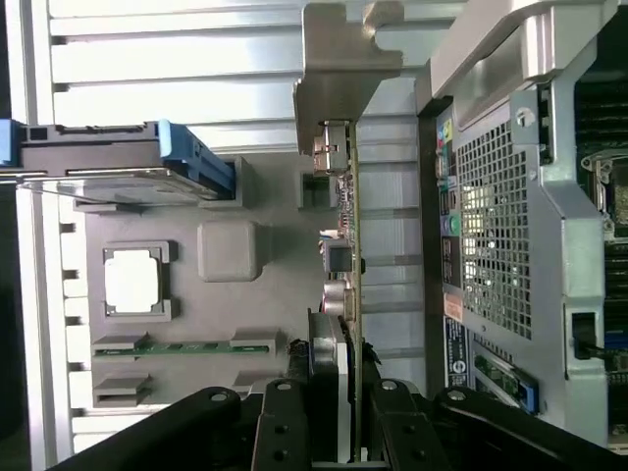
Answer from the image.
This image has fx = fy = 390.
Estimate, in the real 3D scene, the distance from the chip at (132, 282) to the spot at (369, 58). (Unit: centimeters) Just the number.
27.2
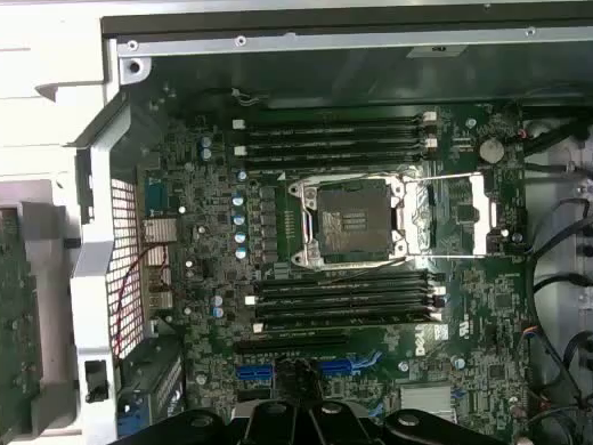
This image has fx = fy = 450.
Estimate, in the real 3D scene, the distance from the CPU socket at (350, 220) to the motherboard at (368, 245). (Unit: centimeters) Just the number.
2.5
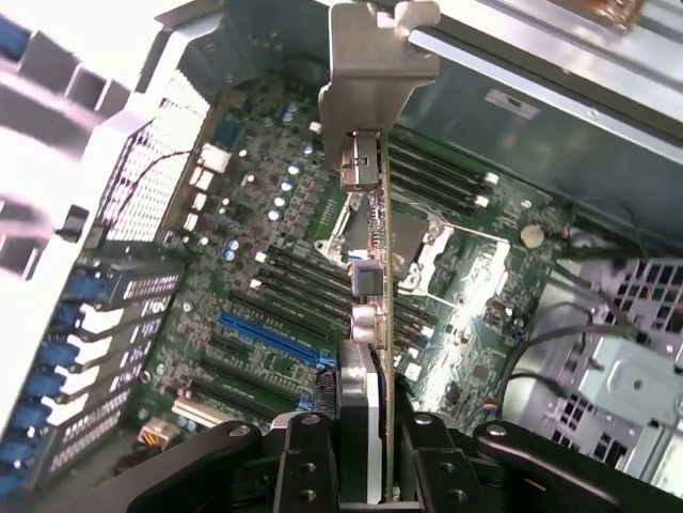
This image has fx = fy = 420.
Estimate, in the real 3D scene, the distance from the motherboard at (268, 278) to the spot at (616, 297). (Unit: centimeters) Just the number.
29.9
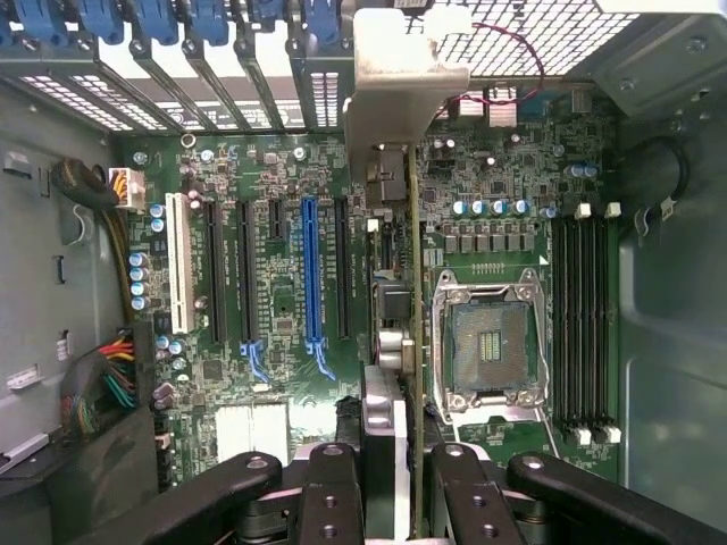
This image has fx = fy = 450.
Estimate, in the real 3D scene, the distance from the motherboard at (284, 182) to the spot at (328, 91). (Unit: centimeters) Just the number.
8.4
